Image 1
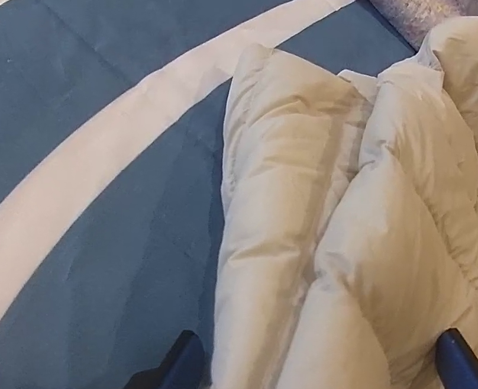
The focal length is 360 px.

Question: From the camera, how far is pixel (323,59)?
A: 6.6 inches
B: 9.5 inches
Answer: B

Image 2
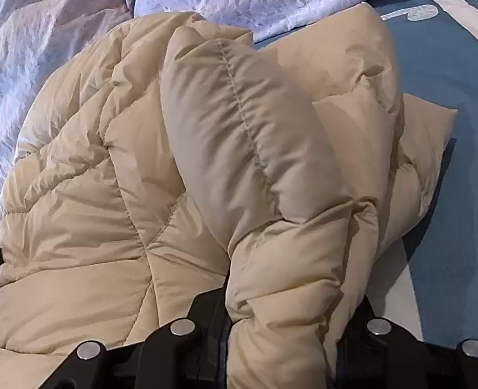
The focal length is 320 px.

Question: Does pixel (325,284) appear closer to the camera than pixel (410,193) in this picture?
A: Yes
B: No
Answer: A

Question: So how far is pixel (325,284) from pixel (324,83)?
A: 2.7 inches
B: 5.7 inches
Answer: A

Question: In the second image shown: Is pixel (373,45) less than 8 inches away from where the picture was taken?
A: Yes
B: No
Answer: A

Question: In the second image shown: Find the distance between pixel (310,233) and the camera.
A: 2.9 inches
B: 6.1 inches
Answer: A

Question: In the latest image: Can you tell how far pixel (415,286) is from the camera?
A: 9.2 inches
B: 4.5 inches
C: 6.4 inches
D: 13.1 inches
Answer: B

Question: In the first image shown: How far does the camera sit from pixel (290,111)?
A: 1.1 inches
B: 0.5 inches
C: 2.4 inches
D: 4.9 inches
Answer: D

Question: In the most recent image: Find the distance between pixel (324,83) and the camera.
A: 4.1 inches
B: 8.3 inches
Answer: A

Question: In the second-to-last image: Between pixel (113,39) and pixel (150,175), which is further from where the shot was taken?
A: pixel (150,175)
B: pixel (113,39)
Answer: B

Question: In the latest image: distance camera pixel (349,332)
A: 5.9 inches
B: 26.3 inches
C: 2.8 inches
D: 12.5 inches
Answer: C

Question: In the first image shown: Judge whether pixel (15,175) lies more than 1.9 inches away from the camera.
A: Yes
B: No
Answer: A

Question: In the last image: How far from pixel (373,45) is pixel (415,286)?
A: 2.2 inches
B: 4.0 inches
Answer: B

